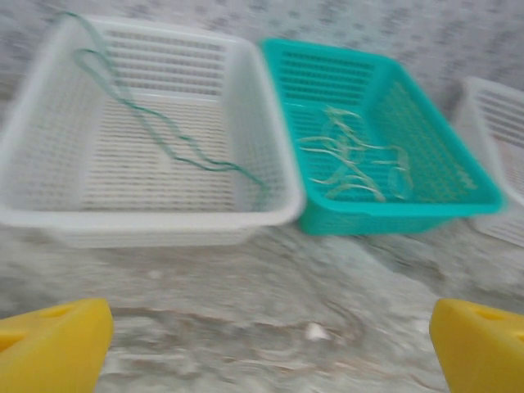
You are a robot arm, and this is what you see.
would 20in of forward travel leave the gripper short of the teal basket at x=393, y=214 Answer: no
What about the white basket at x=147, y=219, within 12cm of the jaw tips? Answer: no
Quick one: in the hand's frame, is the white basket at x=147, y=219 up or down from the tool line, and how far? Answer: 2.1in down
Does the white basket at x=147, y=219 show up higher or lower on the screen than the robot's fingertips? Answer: higher
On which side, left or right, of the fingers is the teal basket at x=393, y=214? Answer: right
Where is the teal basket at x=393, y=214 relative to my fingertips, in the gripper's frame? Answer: 4.9in right / 3.3in down / 8.5in forward
